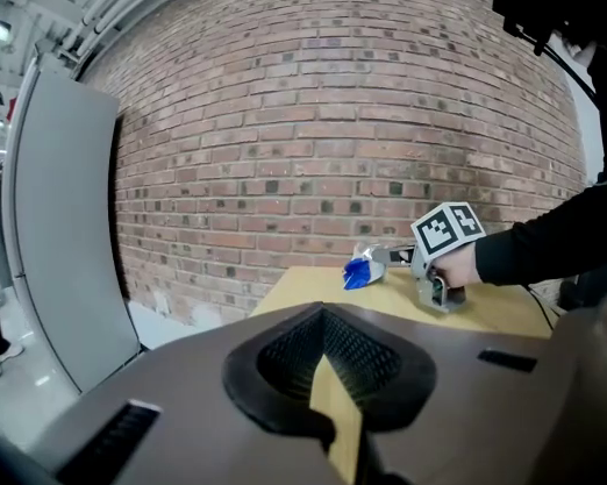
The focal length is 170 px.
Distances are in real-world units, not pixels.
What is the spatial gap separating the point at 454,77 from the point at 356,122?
43.3 cm

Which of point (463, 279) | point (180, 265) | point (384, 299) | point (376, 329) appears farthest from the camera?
point (180, 265)

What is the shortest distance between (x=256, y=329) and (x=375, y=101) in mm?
618

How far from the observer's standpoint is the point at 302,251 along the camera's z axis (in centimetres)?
55.7

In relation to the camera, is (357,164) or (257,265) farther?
(257,265)

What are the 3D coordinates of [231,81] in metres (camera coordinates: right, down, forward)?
(-0.281, -0.575, 0.469)

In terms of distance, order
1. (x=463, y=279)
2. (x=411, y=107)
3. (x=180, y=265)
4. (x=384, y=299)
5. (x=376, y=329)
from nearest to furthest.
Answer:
(x=376, y=329) → (x=463, y=279) → (x=384, y=299) → (x=411, y=107) → (x=180, y=265)

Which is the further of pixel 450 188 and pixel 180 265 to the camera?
pixel 180 265

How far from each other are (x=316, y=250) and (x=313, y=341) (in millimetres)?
450

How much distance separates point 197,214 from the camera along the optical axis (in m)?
0.61

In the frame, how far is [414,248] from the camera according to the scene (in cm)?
26.8

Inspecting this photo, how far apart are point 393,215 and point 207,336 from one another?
1.723 ft

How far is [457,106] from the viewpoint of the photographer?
0.34 meters

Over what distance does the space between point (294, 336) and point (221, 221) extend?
0.59 metres

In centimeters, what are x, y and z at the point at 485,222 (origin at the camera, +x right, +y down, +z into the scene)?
(61.6, -4.8, 41.6)

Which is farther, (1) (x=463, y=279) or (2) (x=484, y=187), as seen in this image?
(2) (x=484, y=187)

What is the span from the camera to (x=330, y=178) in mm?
491

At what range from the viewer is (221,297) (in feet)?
2.18

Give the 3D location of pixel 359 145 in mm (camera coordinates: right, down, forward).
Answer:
(164, -284, 450)

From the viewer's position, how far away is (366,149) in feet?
1.47

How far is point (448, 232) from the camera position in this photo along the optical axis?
0.20 m

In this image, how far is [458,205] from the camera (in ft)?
0.67

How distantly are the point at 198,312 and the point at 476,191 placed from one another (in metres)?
1.18
